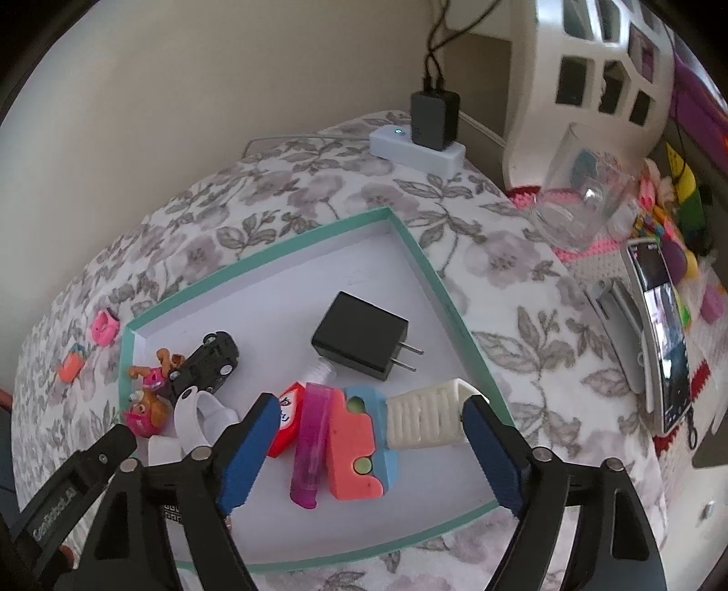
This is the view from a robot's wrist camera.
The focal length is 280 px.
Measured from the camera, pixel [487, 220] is 24.4 centimeters away.
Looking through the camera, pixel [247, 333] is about 21.7 centimeters away.
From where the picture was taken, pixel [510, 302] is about 20.1 centimeters away.
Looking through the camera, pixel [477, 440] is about 9.0 centimeters away.
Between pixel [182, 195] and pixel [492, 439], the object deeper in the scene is pixel [182, 195].
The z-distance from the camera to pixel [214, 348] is 18.8 centimeters.
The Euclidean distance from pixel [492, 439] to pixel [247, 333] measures 19.9 centimeters.
